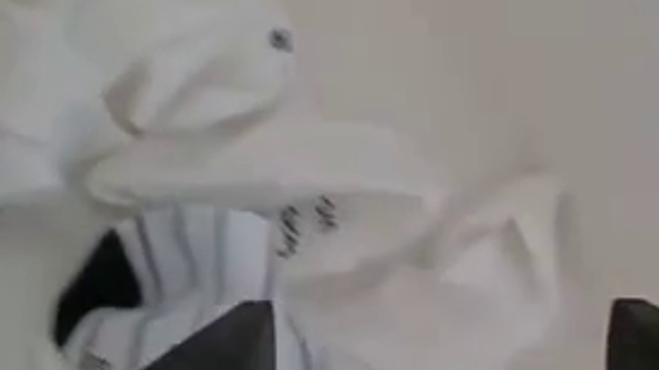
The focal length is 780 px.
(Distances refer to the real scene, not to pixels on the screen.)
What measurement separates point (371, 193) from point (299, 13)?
0.083 meters

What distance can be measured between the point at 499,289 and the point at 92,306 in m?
0.148

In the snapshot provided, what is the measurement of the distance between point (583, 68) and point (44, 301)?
22.6cm

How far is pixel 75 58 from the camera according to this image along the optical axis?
26.0 cm

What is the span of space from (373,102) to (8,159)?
14.5 centimetres

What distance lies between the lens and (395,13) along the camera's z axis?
339 mm

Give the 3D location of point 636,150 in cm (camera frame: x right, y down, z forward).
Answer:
(12.2, -1.4, 30.5)

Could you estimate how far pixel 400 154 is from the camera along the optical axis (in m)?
0.311

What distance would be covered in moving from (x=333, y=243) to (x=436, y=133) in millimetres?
69

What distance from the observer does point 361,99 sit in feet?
1.071

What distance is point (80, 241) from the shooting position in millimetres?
293

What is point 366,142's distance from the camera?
1.024ft

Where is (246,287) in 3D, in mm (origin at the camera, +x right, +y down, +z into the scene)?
(-27, 33, 255)

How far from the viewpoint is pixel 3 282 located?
291mm

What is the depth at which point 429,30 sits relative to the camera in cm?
34.2

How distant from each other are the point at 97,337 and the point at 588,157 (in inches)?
8.08

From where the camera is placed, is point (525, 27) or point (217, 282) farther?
point (525, 27)

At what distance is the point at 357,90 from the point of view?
326 mm

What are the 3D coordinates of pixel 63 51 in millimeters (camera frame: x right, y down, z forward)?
(-86, -43, 257)
